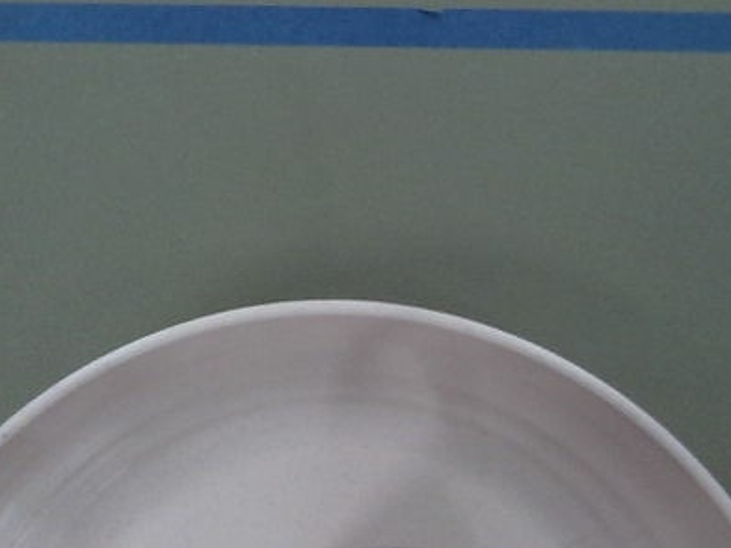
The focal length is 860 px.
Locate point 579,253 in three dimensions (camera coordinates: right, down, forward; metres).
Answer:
(0.048, -0.005, 0.194)

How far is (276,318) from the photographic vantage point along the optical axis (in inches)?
6.48

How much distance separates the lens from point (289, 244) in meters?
0.20

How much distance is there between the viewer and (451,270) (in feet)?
0.64

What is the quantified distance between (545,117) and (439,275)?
1.71 inches

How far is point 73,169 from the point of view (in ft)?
0.66

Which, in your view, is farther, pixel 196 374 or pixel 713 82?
pixel 713 82

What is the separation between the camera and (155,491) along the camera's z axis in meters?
0.18

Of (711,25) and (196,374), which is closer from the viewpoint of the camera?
(196,374)

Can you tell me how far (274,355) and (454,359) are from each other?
1.43 inches

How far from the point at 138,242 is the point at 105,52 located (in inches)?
1.80

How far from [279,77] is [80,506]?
0.10m

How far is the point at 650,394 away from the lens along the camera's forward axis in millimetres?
190

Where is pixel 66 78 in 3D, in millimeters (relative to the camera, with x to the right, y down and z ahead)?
(-70, -46, 204)

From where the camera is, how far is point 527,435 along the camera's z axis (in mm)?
180

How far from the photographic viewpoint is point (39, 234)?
20.0cm

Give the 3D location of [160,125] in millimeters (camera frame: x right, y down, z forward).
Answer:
(-47, -34, 202)

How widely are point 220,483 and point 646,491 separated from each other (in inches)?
3.49

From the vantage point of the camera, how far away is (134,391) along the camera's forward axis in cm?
16.6

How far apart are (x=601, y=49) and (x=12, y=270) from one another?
145 millimetres

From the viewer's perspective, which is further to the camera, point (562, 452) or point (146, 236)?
point (146, 236)
